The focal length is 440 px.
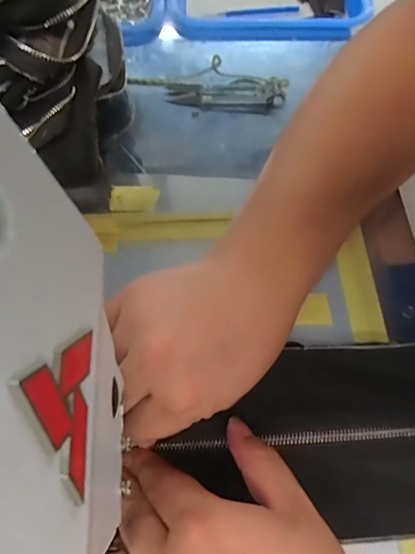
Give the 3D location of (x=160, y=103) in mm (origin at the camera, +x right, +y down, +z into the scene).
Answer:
(-45, -167, 418)

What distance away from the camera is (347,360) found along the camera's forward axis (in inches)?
11.90

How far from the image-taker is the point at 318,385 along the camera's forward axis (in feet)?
0.978

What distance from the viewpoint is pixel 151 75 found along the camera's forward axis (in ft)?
1.402

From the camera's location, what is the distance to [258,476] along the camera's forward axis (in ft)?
0.757

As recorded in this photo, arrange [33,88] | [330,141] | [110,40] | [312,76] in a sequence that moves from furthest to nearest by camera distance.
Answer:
1. [312,76]
2. [110,40]
3. [33,88]
4. [330,141]

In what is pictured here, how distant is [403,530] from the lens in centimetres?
25.8

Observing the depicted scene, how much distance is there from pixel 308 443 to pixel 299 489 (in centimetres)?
5.4

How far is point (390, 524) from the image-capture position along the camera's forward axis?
0.259 meters

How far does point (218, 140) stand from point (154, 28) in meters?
0.160

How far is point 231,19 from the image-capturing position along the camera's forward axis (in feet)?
1.566

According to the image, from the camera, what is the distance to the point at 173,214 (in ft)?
1.176

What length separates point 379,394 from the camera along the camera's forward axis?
0.971 ft

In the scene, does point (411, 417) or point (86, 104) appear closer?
point (411, 417)

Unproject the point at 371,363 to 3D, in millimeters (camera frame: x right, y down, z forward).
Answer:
(114, 60, 302)

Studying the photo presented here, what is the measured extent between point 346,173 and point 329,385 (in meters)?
0.144

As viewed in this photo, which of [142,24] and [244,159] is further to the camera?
[142,24]

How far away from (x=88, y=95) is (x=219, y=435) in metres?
0.278

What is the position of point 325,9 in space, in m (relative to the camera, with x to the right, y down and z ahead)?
(0.137, -0.312, 0.509)

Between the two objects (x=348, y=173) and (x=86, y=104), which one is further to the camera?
(x=86, y=104)

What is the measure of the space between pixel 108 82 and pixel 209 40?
13.7 centimetres

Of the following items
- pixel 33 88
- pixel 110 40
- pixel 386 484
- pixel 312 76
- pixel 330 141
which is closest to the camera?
pixel 386 484

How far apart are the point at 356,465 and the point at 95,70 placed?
35.6cm
